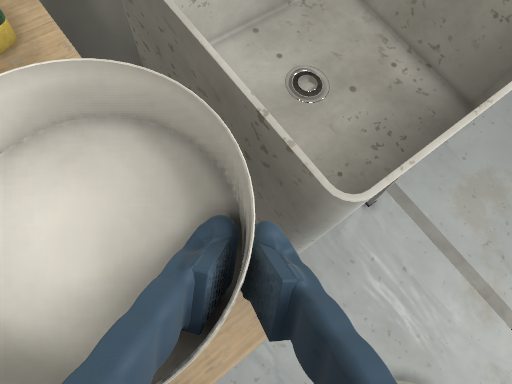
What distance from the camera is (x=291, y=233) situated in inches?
22.66

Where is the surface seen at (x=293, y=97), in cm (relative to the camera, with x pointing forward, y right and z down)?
(80.6, 7.4, -18.6)

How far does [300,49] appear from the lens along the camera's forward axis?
2.805ft

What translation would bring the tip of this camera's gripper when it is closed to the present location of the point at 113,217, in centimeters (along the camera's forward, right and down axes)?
(0.3, -5.4, -1.4)

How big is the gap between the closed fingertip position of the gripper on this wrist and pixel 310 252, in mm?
1114

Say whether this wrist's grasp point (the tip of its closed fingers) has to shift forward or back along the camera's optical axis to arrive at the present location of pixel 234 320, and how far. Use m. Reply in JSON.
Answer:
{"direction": "forward", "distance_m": 0.123}

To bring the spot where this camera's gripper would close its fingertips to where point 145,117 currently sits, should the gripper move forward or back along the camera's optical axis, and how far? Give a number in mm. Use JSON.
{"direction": "forward", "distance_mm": 19}

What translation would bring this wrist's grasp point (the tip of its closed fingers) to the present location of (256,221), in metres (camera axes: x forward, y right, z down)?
(0.528, 0.008, 0.025)

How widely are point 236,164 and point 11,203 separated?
0.101m

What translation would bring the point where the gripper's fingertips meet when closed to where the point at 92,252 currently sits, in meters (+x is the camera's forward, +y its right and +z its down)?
(-0.004, -0.061, 0.000)

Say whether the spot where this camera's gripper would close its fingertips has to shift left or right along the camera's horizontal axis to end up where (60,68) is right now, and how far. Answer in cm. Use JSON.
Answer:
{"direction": "left", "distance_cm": 7.2}

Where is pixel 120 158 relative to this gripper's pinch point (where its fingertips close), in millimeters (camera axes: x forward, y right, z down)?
(14, -55, -41)

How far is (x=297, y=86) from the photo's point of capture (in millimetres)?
817

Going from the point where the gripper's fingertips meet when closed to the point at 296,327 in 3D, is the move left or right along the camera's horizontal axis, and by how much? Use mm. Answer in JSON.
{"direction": "right", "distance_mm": 21}

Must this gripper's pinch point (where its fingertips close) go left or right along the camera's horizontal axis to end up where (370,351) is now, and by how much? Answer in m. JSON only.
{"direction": "right", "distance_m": 0.038}

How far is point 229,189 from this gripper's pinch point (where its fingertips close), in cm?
2.9

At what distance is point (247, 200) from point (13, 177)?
0.358 ft

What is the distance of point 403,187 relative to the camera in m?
1.389

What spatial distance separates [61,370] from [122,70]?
0.119 meters

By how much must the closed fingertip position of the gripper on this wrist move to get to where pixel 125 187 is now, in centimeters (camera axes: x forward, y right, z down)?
(0.8, -5.1, -2.7)
